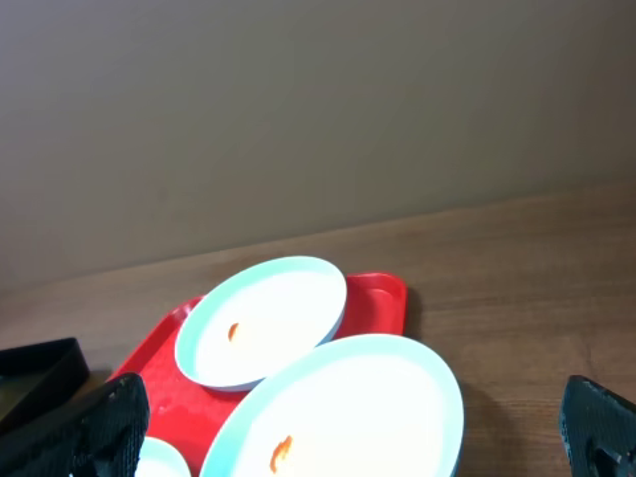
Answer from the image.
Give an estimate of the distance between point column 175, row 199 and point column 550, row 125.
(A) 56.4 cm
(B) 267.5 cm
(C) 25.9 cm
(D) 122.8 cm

(A)

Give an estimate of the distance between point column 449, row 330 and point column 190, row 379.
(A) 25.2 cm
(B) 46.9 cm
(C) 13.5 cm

(A)

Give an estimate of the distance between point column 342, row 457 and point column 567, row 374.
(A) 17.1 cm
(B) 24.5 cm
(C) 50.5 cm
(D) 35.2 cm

(A)

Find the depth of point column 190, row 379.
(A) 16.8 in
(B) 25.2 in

(A)

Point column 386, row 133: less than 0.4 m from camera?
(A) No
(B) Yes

(A)

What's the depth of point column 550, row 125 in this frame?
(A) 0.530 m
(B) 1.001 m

(A)

